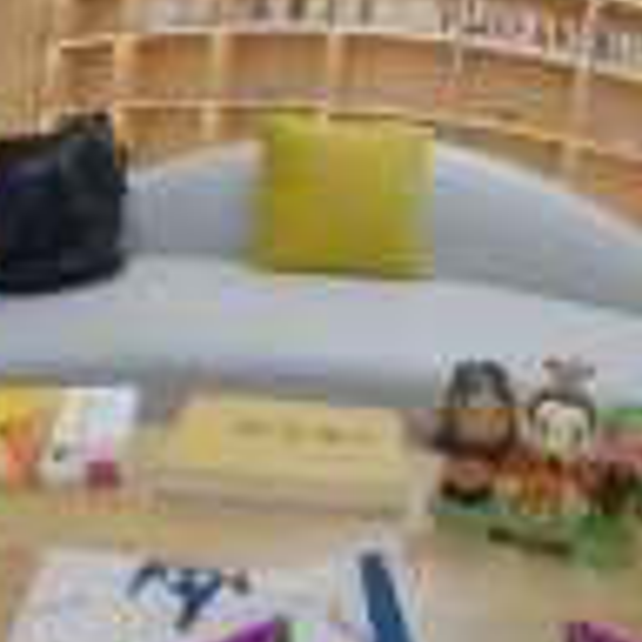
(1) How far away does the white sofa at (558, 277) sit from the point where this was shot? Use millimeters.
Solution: 1342 mm
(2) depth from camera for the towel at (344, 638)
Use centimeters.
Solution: 30.5 cm
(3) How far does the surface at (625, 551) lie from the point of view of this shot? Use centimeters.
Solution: 38.7 cm
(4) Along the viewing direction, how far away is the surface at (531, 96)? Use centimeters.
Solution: 251.5 cm
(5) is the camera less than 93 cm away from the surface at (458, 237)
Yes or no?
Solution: no
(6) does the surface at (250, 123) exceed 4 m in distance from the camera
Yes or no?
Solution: no
